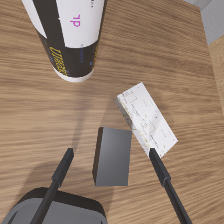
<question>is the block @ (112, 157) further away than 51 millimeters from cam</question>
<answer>yes</answer>
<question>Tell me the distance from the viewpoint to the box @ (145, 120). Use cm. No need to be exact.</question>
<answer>It's roughly 16 centimeters from the lens.</answer>
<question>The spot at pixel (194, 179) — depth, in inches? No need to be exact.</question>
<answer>It's roughly 7 inches from the lens.</answer>
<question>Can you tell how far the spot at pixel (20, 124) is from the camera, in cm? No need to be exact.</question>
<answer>Its depth is about 13 centimeters.</answer>
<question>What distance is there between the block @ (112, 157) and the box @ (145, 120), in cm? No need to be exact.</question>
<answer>I get 8 centimeters.</answer>
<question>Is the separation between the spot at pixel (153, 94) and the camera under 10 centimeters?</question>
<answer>no</answer>
